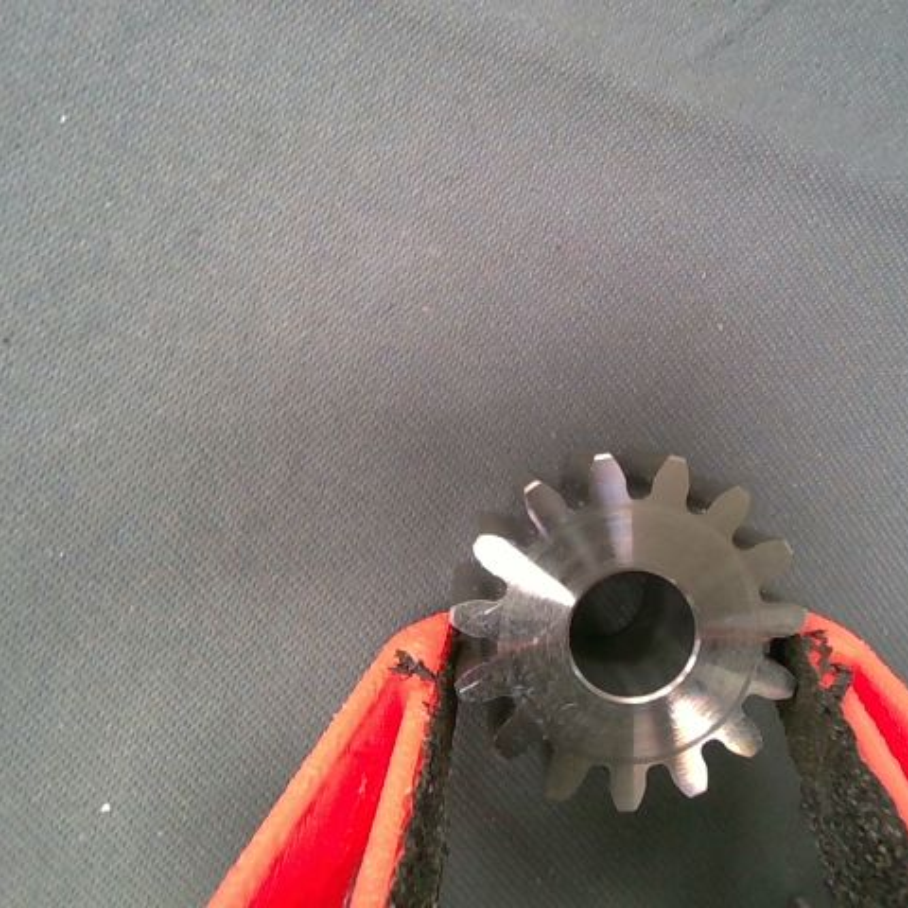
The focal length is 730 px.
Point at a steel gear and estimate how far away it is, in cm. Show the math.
Location: (611, 689)
Edges: (527, 503), (720, 743)
Apparent size = √((720 - 527)² + (743 - 503)²) = 308 px
Real size ≈ 3.6 cm
Depth = focal length · real size / apparent size = 730 · 3.6 / 308 = 8.5 cm
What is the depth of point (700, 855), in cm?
11.6
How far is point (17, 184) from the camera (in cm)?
9.7
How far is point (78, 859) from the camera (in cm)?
10.1
